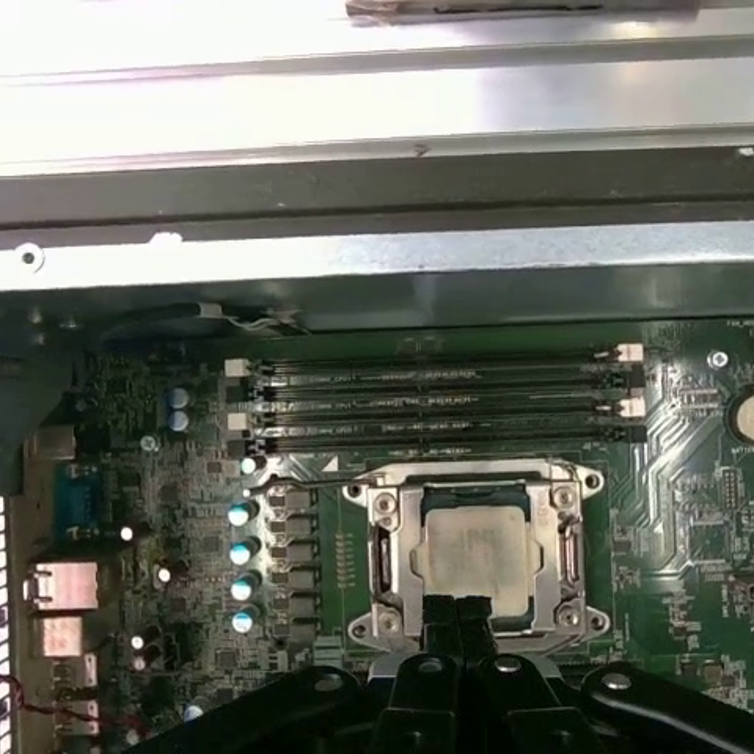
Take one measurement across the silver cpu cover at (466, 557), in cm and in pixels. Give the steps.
Physical size ≈ 8.3 cm
Opposite edges: (370, 561), (584, 554)
Apparent size = sqrt((584 - 370)^2 + (561 - 554)^2) = 214 px
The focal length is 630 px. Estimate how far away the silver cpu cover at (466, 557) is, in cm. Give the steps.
Distance from the camera = focal length * physical size / apparent size = 630 * 8.3 / 214 = 24.4 cm
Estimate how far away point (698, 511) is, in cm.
24.5
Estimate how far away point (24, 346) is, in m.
0.18
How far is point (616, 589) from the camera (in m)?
0.24
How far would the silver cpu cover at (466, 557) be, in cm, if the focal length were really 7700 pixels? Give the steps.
Distance from the camera = focal length * physical size / apparent size = 7700 * 8.3 / 214 = 298.6 cm
